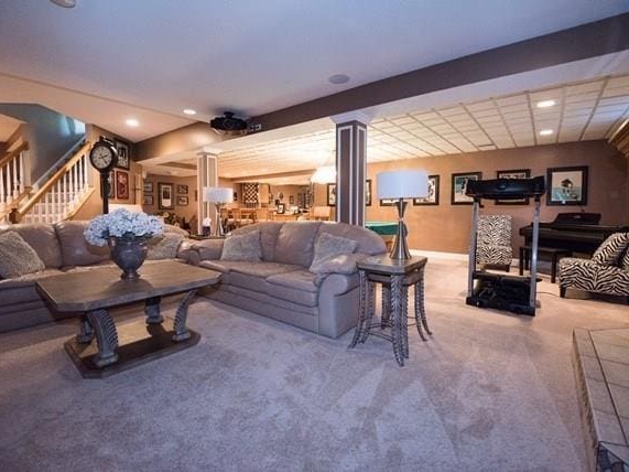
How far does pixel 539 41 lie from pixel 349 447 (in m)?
3.14

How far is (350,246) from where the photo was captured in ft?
9.87

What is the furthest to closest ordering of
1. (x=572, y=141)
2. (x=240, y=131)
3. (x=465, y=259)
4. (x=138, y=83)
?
(x=465, y=259)
(x=572, y=141)
(x=240, y=131)
(x=138, y=83)

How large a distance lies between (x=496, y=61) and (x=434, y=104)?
0.71 metres

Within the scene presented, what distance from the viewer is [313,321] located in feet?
8.86

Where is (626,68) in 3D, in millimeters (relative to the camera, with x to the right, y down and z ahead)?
(2460, -1316, 2303)

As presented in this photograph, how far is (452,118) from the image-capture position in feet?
13.9

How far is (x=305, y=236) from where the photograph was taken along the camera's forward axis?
3582 mm

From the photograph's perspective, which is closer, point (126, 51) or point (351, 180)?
point (126, 51)

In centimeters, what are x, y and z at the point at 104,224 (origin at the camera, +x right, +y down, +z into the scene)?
(-160, -9, 243)

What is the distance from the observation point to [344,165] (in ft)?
12.5

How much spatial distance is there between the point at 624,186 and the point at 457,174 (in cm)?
279

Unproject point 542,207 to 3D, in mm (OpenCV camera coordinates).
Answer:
(4591, -564, 5956)

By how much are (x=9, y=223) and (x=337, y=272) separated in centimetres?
494

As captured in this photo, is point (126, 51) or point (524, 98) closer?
point (126, 51)

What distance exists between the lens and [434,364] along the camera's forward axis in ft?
7.07

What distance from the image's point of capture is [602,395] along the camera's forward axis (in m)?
1.39

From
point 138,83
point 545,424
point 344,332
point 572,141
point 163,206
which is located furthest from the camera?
point 163,206

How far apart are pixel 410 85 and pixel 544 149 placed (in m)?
4.37

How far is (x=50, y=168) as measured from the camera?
6.33 metres

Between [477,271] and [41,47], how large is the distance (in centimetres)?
490

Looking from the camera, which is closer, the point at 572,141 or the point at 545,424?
the point at 545,424

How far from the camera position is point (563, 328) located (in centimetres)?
280
